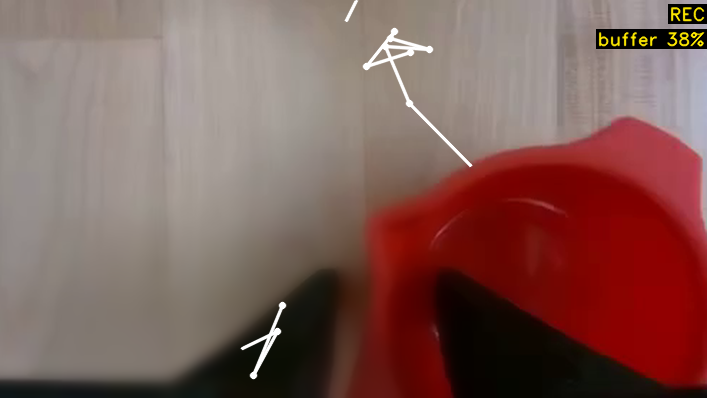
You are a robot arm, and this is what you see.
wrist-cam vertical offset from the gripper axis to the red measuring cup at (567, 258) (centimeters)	up by 0.5
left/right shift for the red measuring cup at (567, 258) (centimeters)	right by 4.5
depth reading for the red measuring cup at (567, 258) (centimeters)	11.2
